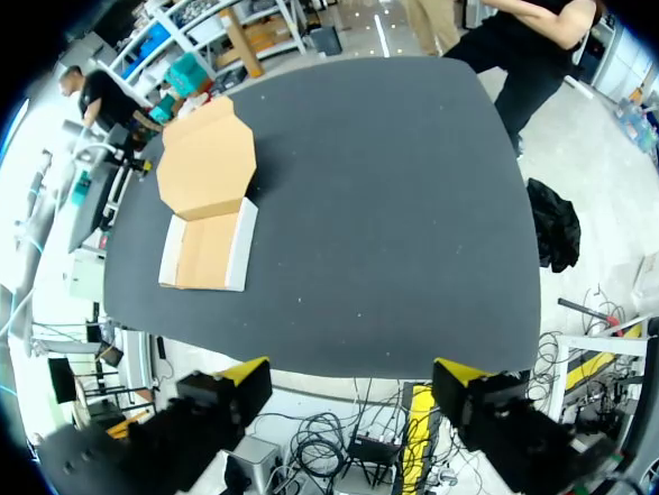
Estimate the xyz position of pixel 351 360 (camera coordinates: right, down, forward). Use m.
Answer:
(0.027, 0.145, 0.277)

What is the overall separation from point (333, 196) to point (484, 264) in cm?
23.6

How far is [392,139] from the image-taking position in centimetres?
35.6

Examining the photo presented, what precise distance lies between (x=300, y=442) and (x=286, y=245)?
999 mm

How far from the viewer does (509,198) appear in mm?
276

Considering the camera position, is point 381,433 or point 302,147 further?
point 381,433

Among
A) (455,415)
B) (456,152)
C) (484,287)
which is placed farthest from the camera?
(456,152)

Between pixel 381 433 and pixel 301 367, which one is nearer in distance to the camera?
pixel 301 367

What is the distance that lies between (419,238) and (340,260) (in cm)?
11.0

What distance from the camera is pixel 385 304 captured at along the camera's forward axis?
28.6 centimetres

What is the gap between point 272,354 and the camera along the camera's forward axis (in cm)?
30.9

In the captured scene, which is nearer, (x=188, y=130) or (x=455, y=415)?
(x=455, y=415)

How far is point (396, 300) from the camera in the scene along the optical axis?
0.929ft

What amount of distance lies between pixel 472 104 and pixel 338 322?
472mm

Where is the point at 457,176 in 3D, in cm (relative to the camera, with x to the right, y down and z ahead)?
(19.0, -11.2, 30.8)

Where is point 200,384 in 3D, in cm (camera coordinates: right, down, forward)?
(-4.7, 4.6, 6.4)

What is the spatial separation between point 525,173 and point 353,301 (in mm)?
1324

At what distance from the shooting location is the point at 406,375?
9.91 inches

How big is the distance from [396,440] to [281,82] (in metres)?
1.336

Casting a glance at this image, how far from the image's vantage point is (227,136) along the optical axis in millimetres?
320

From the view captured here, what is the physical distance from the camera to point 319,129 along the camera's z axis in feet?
1.334

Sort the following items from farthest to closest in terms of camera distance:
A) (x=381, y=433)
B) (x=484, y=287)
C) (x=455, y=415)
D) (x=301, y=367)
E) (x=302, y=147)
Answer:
(x=381, y=433) → (x=302, y=147) → (x=301, y=367) → (x=484, y=287) → (x=455, y=415)

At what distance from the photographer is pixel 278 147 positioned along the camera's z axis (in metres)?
0.421
